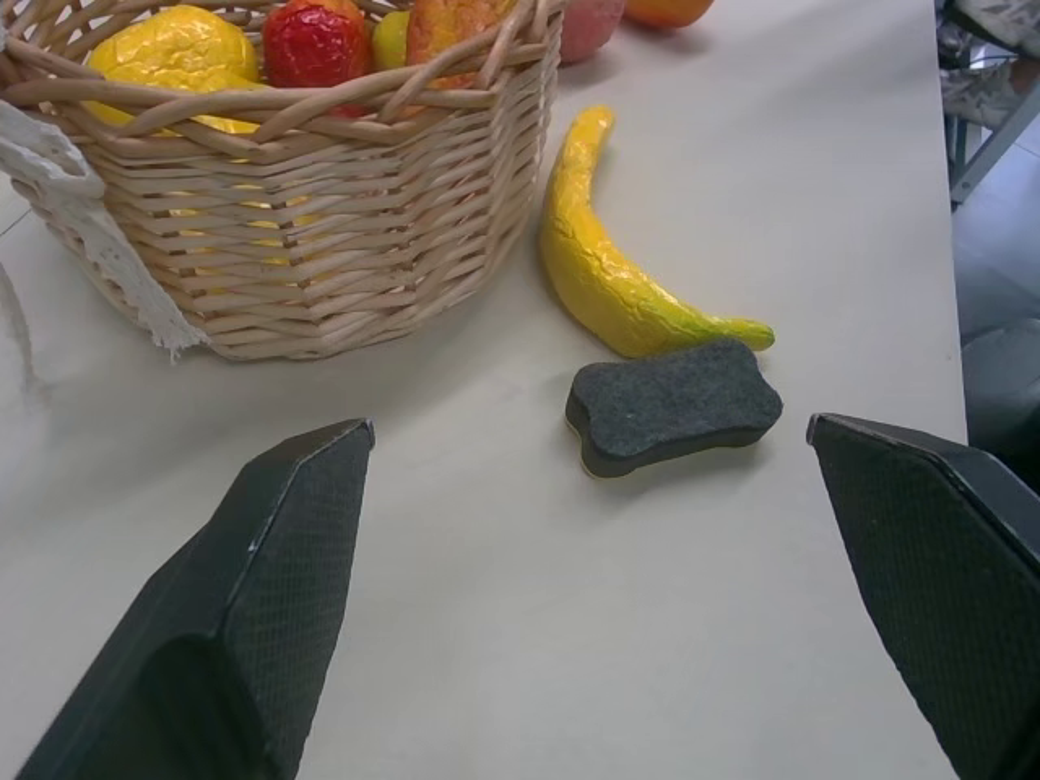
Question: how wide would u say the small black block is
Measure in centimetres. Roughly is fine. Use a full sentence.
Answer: The span of the small black block from edge to edge is 3 centimeters.

